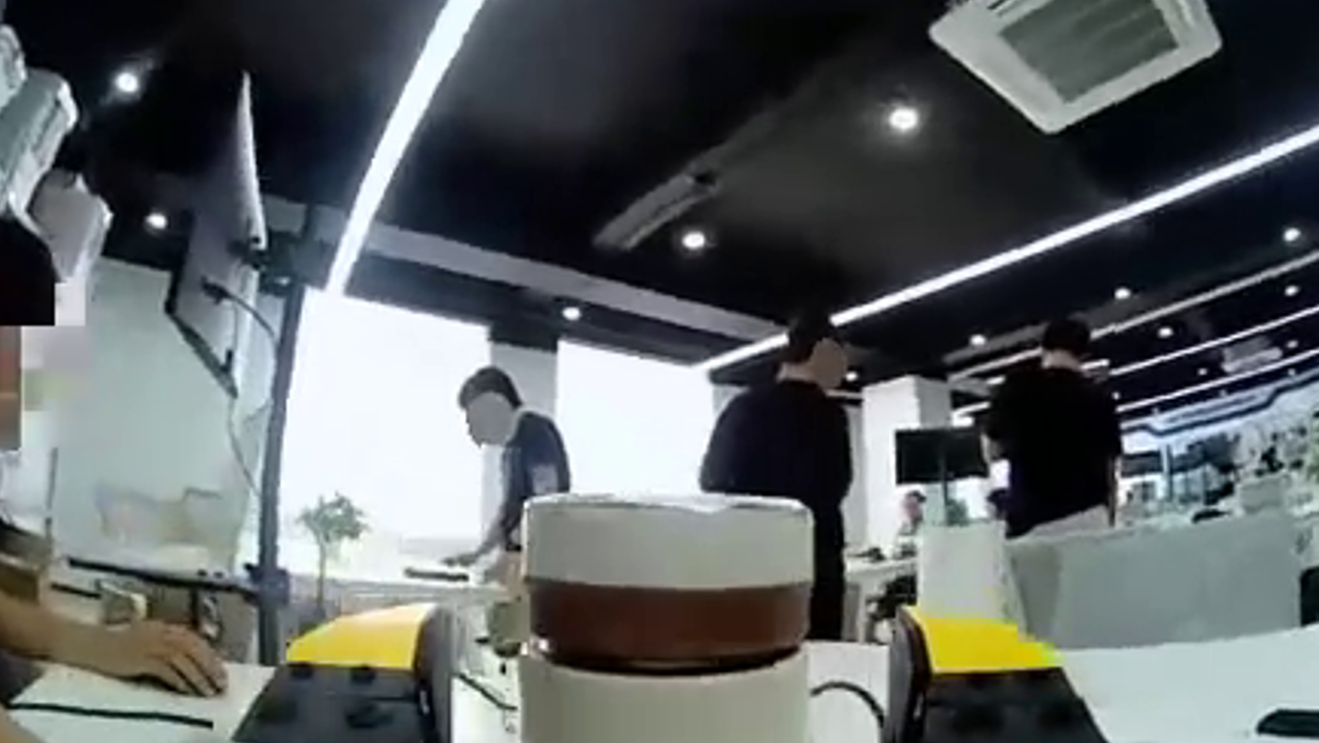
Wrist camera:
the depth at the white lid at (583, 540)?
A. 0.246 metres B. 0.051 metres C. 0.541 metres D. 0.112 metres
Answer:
D. 0.112 metres
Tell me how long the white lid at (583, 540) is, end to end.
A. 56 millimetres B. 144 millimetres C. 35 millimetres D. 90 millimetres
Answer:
A. 56 millimetres
